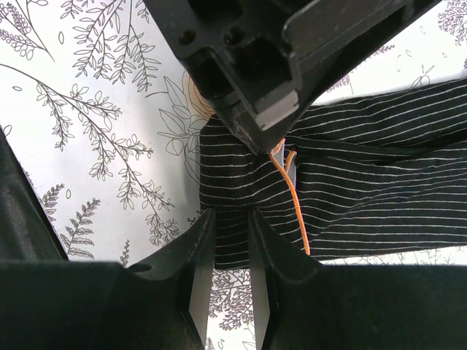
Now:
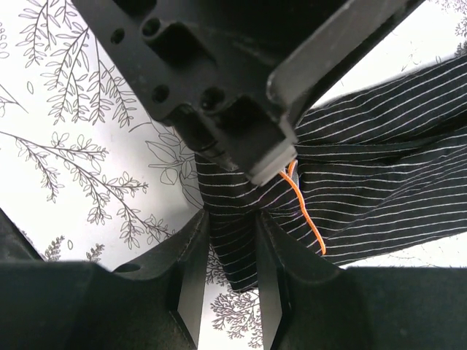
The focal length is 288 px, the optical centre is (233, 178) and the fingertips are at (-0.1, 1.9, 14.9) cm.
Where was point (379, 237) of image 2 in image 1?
[363, 238]
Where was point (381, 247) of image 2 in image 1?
[364, 248]
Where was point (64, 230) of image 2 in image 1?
[65, 179]
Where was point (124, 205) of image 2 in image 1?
[127, 166]
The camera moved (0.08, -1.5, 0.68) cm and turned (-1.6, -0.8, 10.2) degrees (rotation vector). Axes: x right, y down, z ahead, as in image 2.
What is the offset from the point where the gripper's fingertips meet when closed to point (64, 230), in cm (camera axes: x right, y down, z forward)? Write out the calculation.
In image 1: (65, 179)
Lens distortion: small
With the camera's turn undone = (65, 179) rotated by (1.6, 0.8, -10.2) degrees = (73, 200)
Disparity in y = 200 - 230 = -30 px
Pixels from centre = 200 - 178 = 22 px
Depth = (focal length * move down - pixels from centre * move ahead) / disparity = (288 * (-1.5) - 22 * 0.68) / (-30) = (-432 - 14.96) / (-30) = -446.96 / (-30) = 14.9 cm
Right of the camera ≈ -8.9 cm
Down from the camera ≈ 2.8 cm
From the fingertips = (right, down, depth) - fingertips = (-8.9, 2.8, 14.9) - (-0.1, 1.9, 14.9) = (-8.8, 0.9, 0.0) cm
Between the fingers? no
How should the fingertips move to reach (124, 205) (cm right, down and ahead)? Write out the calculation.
In image 1: (127, 166)
Lens distortion: small
With the camera's turn undone = (127, 166) rotated by (1.6, 0.8, -10.2) degrees = (130, 177)
Disparity in y = 177 - 205 = -28 px
Pixels from centre = 177 - 178 = -1 px
Depth = (focal length * move down - pixels from centre * move ahead) / disparity = (288 * (-1.5) - (-1) * 0.68) / (-28) = (-432 - (-0.68)) / (-28) = -431.32 / (-28) = 15.4 cm
Right of the camera = (x - centre x) * depth / focal length = (124 - 233) * 15.4 / 288 = -5.8 cm
Down from the camera = (y - centre y) * depth / focal length = (205 - 178) * 15.4 / 288 = 1.4 cm
From the fingertips = (right, down, depth) - fingertips = (-5.8, 1.4, 15.4) - (-0.1, 1.9, 14.9) = (-5.7, -0.5, 0.5) cm
Between the fingers? no
